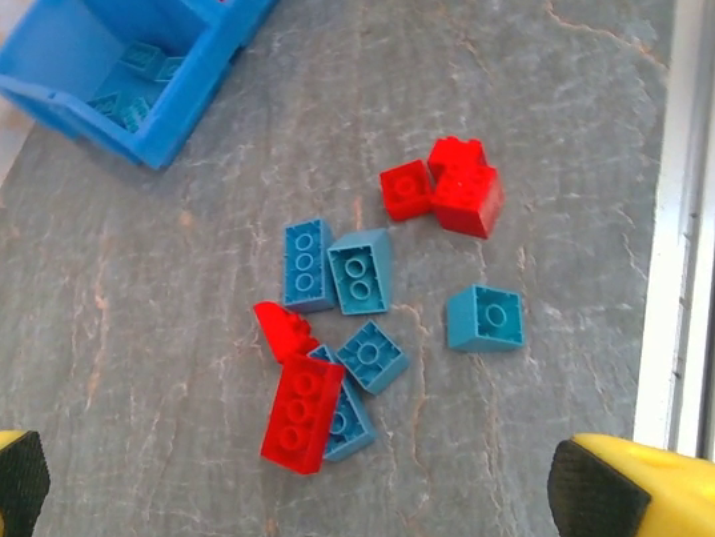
Would the blue brick near <482, 315> survive a crop that discards everything to the right of the gripper?
no

From the point of view of a person staring straight into this camera, is the blue brick near <482, 315> toward their right or left?
left

